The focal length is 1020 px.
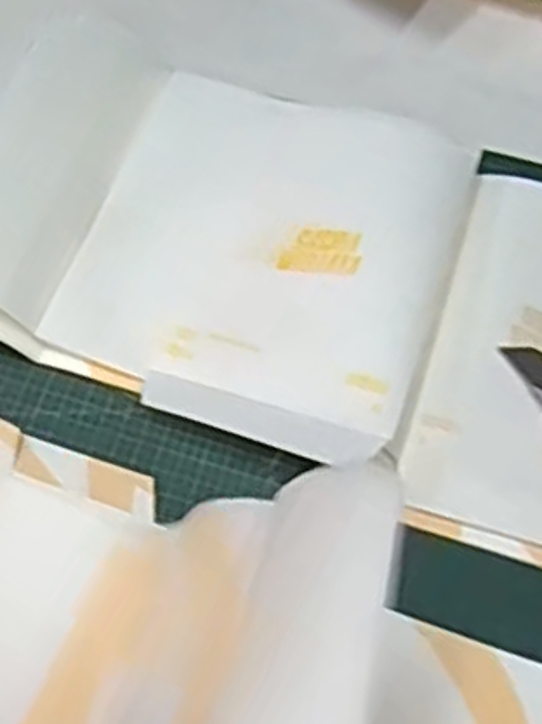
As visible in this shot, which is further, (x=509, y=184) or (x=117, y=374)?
(x=509, y=184)

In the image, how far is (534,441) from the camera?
0.473 m

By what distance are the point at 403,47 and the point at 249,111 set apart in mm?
130

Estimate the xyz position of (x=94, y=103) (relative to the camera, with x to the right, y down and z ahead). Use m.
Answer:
(-0.089, -0.131, 0.503)

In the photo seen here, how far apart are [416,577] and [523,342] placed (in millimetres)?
123

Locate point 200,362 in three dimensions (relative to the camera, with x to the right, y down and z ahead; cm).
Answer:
(-3.2, 0.0, 46.3)

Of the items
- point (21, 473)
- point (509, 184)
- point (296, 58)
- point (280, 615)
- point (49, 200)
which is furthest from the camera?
point (296, 58)

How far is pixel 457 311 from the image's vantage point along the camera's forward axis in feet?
1.613

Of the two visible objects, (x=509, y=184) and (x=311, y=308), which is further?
(x=509, y=184)

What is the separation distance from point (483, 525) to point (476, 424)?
0.147 feet

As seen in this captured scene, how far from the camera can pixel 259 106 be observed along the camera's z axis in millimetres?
530

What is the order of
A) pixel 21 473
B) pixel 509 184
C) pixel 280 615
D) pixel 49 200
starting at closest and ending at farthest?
pixel 280 615 < pixel 21 473 < pixel 49 200 < pixel 509 184

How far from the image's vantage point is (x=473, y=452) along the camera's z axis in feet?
1.540

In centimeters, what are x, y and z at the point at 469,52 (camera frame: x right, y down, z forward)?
(11.8, -18.4, 60.4)

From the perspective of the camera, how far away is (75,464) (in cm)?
44.5

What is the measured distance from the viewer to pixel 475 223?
518 mm

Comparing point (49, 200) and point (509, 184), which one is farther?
point (509, 184)

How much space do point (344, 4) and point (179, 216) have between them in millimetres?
205

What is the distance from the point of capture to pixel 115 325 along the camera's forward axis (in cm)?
47.0

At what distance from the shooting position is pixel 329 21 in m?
0.604

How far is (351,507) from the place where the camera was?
10.89 inches

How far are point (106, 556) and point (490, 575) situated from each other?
164mm

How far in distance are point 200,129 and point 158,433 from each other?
16.4 cm
